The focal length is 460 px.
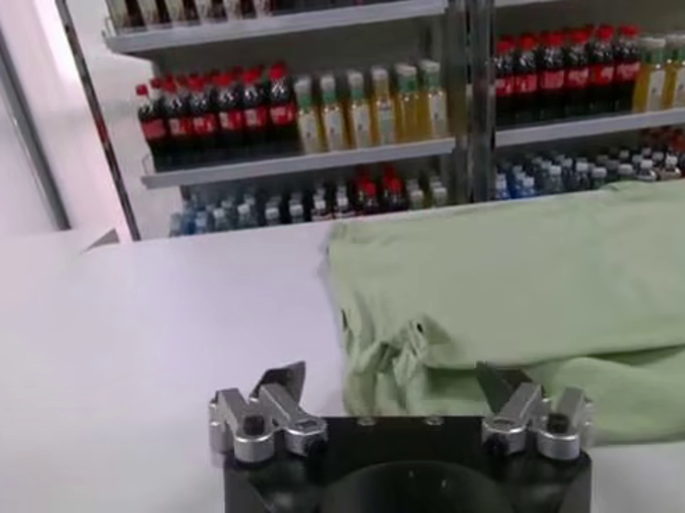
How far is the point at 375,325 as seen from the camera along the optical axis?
0.34 metres

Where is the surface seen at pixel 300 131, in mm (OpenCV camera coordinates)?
(-116, -352, 1312)

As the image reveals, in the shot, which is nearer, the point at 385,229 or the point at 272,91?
the point at 385,229

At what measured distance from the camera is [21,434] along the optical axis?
28.4cm

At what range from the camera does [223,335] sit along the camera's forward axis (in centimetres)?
35.7

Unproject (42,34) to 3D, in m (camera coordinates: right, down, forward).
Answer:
(-1.161, -0.861, 1.837)

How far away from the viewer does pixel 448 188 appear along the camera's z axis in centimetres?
140.9

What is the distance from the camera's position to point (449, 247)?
445 mm

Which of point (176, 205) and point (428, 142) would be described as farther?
point (176, 205)

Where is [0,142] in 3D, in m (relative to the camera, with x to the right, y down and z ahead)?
(-1.407, -0.468, 1.954)

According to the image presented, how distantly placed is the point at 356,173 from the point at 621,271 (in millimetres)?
1222

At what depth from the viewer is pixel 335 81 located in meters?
1.30

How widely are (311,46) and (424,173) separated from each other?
55.2 cm

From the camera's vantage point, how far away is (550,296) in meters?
0.34

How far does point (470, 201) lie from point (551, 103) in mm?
367

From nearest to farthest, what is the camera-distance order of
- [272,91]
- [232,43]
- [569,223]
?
[569,223] < [272,91] < [232,43]

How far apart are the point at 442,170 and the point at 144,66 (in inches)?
39.53

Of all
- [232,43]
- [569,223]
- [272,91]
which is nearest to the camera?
[569,223]

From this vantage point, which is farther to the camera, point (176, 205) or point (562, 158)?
point (176, 205)

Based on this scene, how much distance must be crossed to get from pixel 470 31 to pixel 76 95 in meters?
1.61

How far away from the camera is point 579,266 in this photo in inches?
15.00

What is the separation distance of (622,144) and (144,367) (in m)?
1.69

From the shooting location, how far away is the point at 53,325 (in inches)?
15.85
